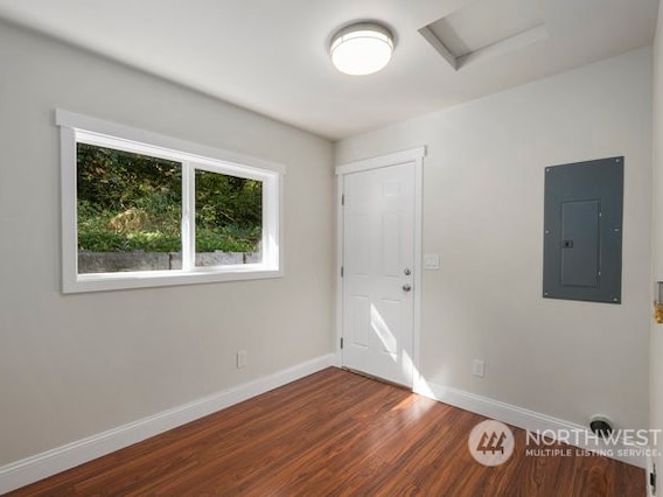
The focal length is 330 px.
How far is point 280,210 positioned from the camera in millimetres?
3043

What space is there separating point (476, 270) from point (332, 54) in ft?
5.96

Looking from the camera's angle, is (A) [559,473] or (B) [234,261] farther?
(B) [234,261]

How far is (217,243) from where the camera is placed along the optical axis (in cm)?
275

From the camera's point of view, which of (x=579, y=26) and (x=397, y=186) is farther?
(x=397, y=186)

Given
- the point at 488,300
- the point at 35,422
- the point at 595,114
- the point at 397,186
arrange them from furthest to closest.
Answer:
the point at 397,186, the point at 488,300, the point at 595,114, the point at 35,422

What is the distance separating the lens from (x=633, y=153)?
1.98 m

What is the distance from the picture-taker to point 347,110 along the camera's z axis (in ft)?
9.05

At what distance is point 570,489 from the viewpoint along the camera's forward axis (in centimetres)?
179

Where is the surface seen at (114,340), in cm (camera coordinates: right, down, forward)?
(-136, 58, 204)

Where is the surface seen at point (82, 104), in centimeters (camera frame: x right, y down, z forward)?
(-146, -84, 191)

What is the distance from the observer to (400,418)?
2.50 m

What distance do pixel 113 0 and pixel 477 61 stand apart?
200 centimetres

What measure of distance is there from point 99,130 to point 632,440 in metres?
3.63

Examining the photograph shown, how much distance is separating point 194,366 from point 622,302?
282 cm

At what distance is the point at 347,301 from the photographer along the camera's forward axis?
3.48 metres

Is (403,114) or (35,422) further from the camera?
(403,114)

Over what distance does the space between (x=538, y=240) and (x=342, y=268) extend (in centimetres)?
178

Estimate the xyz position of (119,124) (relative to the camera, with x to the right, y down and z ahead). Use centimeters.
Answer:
(-133, -78, 205)

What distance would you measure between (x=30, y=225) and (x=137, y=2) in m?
1.27

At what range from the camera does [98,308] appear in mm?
1979

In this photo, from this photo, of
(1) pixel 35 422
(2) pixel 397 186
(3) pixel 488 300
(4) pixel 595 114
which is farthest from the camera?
(2) pixel 397 186

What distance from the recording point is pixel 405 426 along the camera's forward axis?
238cm
